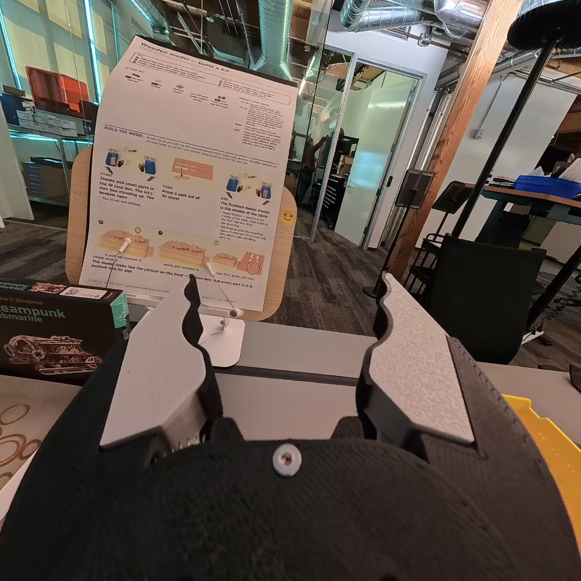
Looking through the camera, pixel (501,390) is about 0.62 m away.
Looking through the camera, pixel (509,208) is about 4.79 m away.
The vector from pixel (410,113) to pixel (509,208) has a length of 3.11 m.
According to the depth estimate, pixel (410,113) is 3.37 m from the camera.
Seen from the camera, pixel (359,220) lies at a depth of 4.35 m.
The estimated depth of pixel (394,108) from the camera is 3.58 m.
